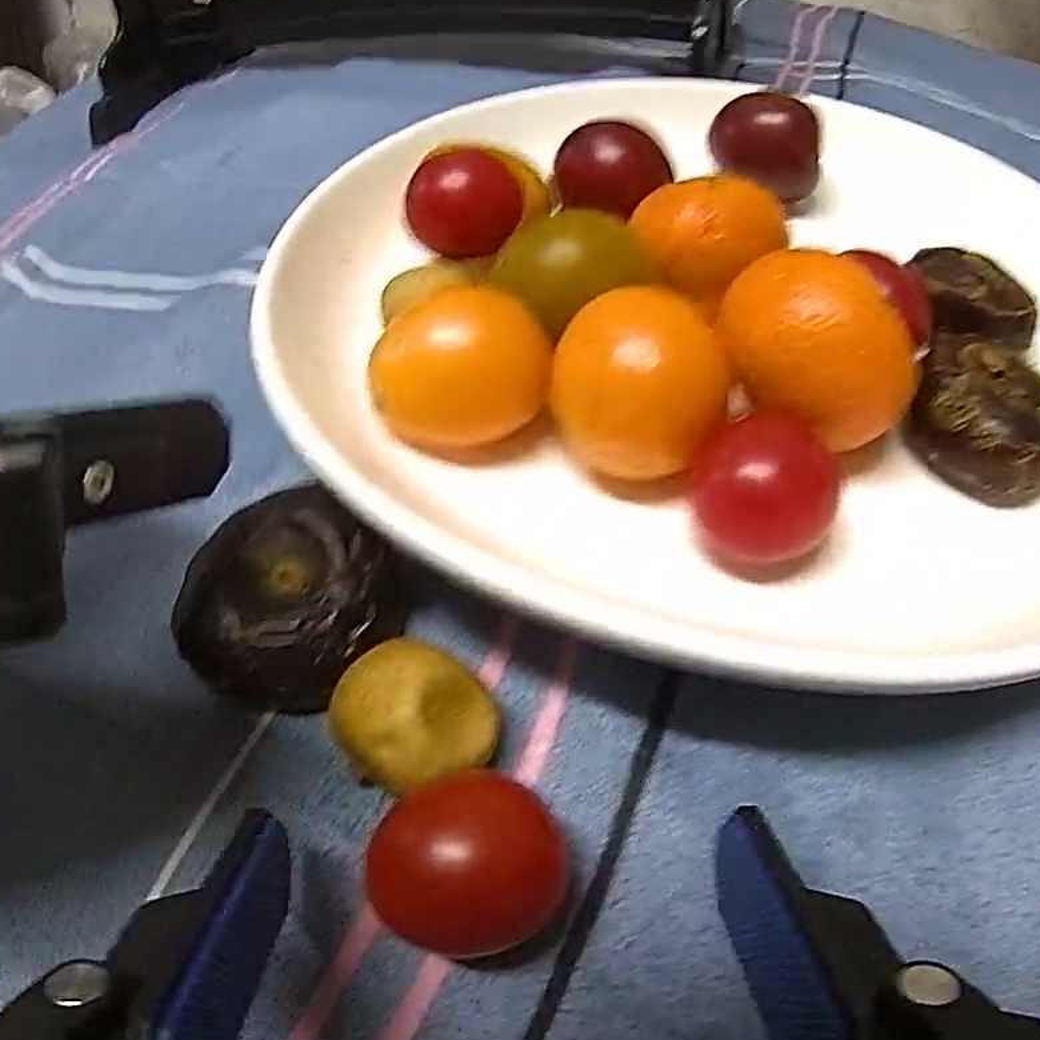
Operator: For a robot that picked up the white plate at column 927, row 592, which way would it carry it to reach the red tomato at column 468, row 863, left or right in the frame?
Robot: left
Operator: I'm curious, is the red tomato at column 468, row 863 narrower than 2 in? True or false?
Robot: true
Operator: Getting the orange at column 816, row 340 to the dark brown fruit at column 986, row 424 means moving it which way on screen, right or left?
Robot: right
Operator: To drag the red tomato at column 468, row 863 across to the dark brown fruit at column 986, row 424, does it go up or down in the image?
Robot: up
